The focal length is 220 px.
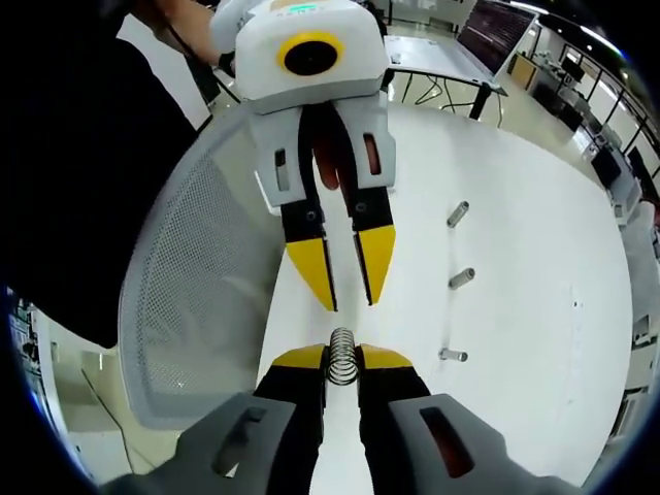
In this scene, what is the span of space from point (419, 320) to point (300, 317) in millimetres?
158

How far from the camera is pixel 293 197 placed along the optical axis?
4.57 inches

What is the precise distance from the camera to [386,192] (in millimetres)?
116

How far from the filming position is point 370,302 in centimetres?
12.9

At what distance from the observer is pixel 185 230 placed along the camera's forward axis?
0.224m

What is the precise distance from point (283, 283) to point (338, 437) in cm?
23.2

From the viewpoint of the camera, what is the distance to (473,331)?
0.252 meters

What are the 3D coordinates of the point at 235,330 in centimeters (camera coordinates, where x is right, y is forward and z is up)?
(-16.2, 30.1, -12.3)

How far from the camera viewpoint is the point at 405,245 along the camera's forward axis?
0.308 metres

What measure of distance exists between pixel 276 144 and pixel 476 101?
737mm

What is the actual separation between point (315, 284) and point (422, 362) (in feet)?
0.699

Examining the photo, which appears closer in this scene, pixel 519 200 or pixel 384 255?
pixel 384 255

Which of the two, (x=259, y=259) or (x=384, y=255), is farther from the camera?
(x=259, y=259)

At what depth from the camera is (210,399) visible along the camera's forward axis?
0.637 feet

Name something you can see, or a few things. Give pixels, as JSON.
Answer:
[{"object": "mesh chair", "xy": [195, 289]}, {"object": "spring", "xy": [342, 355]}]

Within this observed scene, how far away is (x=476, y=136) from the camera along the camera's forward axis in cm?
40.7

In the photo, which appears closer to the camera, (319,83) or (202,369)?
(319,83)

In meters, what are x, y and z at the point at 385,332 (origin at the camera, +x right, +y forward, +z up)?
(0.060, 0.264, -0.103)
